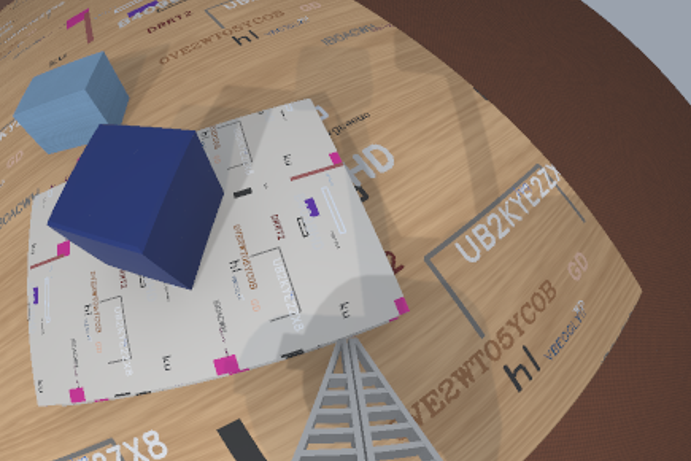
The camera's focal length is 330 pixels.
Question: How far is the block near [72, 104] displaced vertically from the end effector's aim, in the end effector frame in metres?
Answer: up: 0.099m

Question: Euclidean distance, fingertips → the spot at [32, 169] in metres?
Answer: 0.250m

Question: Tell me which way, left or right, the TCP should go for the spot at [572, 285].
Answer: right

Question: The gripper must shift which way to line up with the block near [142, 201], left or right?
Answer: left

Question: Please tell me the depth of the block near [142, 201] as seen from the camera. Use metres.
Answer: 0.097m

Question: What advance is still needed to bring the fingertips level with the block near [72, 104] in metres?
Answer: 0.081m

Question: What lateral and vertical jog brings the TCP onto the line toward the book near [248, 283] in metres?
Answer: left: 0.041m, up: 0.024m

